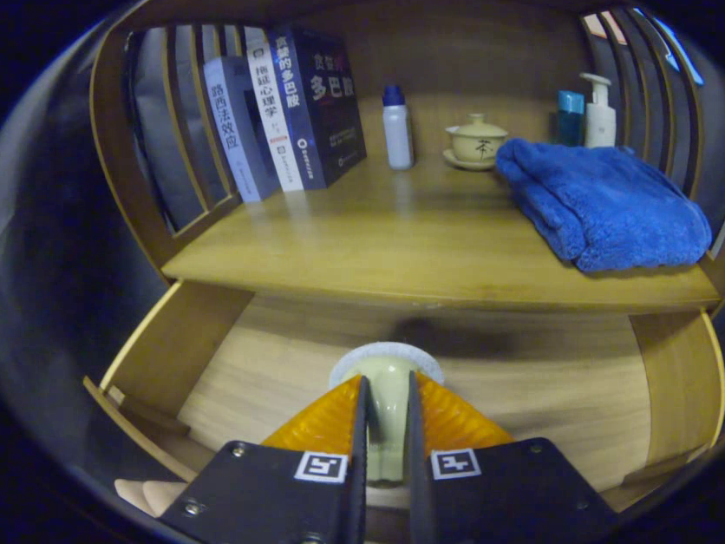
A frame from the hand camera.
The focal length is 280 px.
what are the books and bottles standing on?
a wooden shelf
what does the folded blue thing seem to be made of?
it looks like soft, fluffy fabric.
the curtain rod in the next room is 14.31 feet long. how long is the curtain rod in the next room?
the curtain rod is 14.31 feet long.
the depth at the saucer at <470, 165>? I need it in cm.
The depth is 31.1 cm.
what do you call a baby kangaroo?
a joey
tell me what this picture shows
a gripper with orange fingers holds a pale green object over an open drawer, with books, bottles, a lidded teacup and a blue towel on the shelf above.
